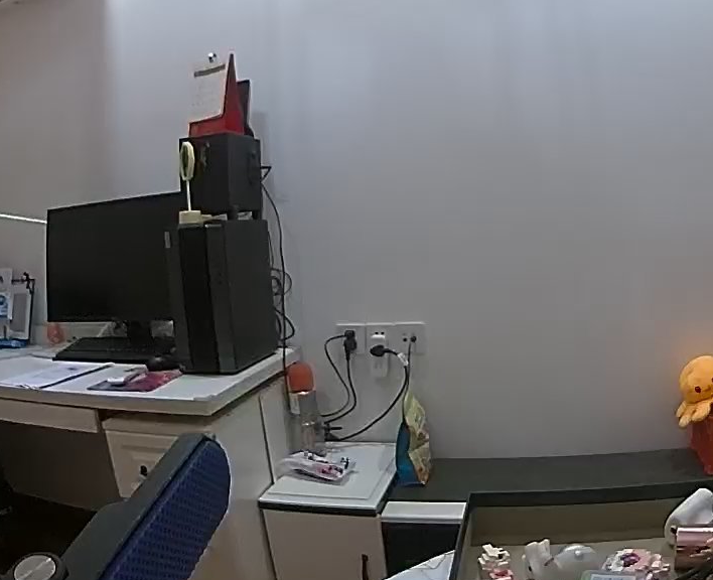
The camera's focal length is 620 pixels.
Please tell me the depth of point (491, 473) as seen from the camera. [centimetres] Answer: Approx. 152 cm.
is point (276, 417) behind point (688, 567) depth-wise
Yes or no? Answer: Yes.
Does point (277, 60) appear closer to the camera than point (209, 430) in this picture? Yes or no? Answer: No.
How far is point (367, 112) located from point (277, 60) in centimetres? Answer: Approx. 32 cm.
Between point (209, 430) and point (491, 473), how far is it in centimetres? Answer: Approx. 72 cm.
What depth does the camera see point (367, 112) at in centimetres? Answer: Approx. 163 cm.
